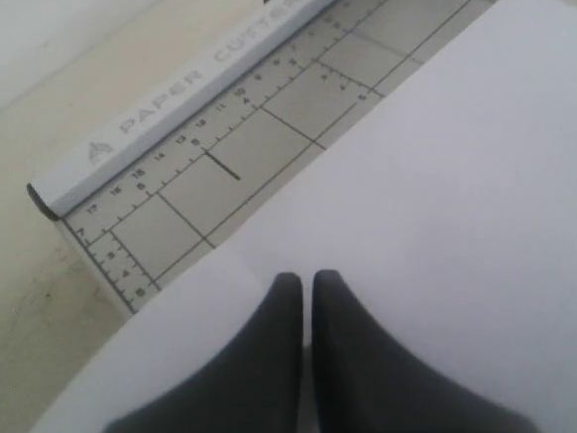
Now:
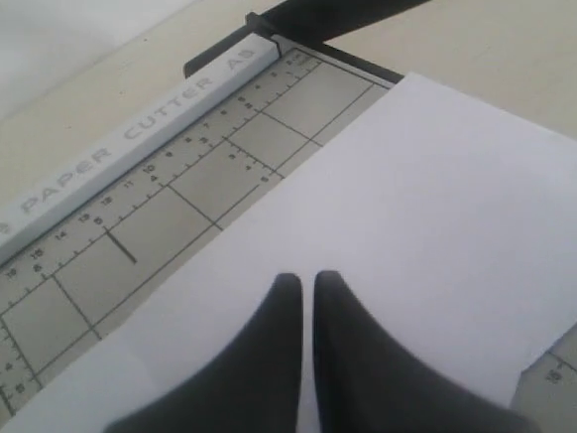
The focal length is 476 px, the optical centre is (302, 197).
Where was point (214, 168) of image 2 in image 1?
[307, 88]
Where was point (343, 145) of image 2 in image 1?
[445, 60]
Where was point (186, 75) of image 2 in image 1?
[266, 0]
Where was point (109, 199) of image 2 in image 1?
[203, 121]
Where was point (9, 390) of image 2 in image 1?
[130, 294]
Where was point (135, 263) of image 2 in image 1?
[238, 180]
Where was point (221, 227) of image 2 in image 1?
[322, 146]
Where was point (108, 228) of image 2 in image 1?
[206, 149]
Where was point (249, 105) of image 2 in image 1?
[337, 25]
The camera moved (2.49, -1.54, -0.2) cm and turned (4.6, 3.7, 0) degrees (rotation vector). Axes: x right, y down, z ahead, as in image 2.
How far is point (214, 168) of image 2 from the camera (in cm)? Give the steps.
Match in image 1: (307, 88)
Lens distortion: small
With the camera's turn undone = (307, 88) rotated by (-4.6, -3.7, 0) degrees = (276, 127)
Parallax in x = 276 - 214 = 62 px
Pixels from centre = 276 - 302 = -26 px
Depth = (focal length × move right - pixels from centre × move ahead) / parallax = (476 × 2.49 - (-26) × (-0.2)) / 62 = (1185.24 - 5.2) / 62 = 1180.04 / 62 = 19.0 cm
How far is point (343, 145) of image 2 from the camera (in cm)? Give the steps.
Match in image 1: (445, 60)
Lens distortion: small
With the camera's turn undone = (445, 60) rotated by (-4.6, -3.7, 0) degrees = (410, 102)
Parallax in x = 410 - 343 = 67 px
Pixels from centre = 410 - 302 = 108 px
Depth = (focal length × move right - pixels from centre × move ahead) / parallax = (476 × 2.49 - 108 × (-0.2)) / 67 = (1185.24 - (-21.6)) / 67 = 1206.84 / 67 = 18.0 cm
